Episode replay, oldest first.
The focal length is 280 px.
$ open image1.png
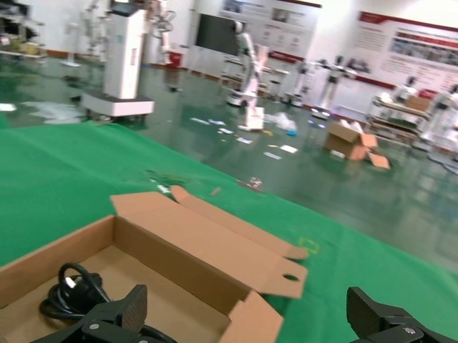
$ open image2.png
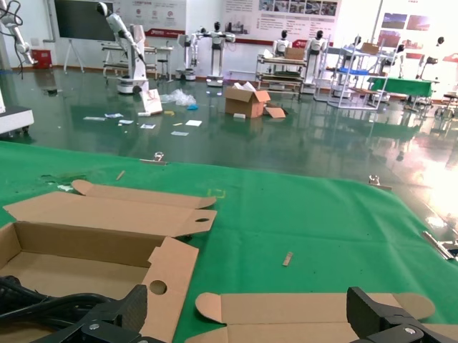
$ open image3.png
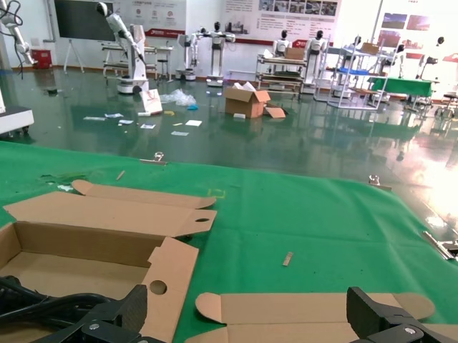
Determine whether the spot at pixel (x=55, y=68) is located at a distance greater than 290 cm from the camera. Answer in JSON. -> {"answer": true}
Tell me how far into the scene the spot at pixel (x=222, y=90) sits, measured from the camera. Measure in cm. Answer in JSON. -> {"answer_cm": 532}
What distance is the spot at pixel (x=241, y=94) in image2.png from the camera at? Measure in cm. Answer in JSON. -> {"answer_cm": 389}
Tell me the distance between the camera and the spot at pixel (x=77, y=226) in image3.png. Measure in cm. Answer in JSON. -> {"answer_cm": 39}
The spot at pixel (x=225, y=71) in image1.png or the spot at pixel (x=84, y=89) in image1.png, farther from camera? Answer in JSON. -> {"answer": "spot at pixel (x=225, y=71) in image1.png"}
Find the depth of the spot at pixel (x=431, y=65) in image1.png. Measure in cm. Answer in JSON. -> {"answer_cm": 476}
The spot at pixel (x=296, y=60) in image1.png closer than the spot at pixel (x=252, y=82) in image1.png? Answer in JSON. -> {"answer": false}
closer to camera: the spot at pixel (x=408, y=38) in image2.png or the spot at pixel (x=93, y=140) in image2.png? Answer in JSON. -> {"answer": "spot at pixel (x=93, y=140) in image2.png"}
